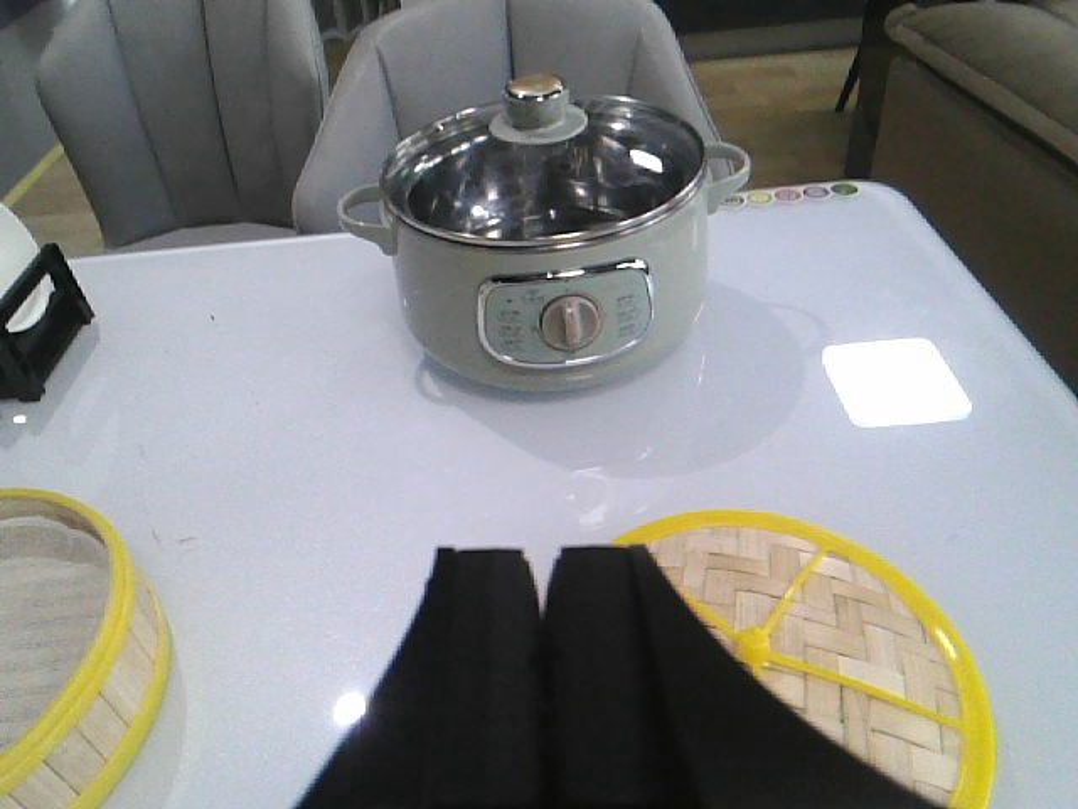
the dial near [570, 321] breadth:
3.9 cm
foreground pick, the woven yellow-rimmed lid near [848, 641] vs the dial near [570, 321]:
the woven yellow-rimmed lid
